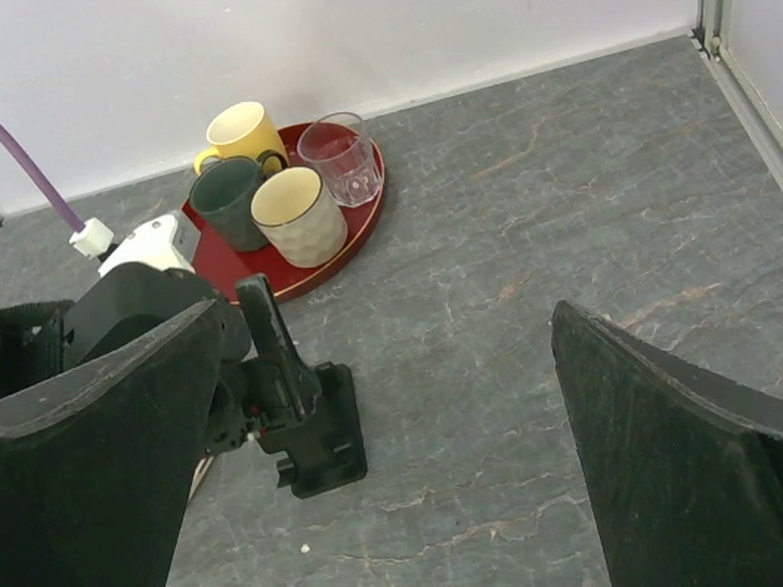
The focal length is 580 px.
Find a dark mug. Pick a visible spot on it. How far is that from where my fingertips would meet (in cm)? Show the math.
Where the fingertips would meet: pixel (385, 314), depth ≈ 14.9 cm
Dark mug: pixel (223, 191), depth ≈ 69.9 cm
Forward = object depth - fingertip depth = 69.9 - 14.9 = 55.0 cm
Right of the fingertips ≈ -20.3 cm
Down from the fingertips ≈ -7.1 cm
Distance = √(forward² + right² + down²) = √(55.0² + (-20.3)² + (-7.1)²) = 59.1 cm
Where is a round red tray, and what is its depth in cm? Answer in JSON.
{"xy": [220, 265], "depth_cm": 72.5}
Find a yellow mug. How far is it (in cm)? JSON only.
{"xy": [243, 129], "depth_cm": 73.2}
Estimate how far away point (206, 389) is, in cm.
13.7
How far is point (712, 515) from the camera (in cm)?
7.5
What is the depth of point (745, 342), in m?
0.463
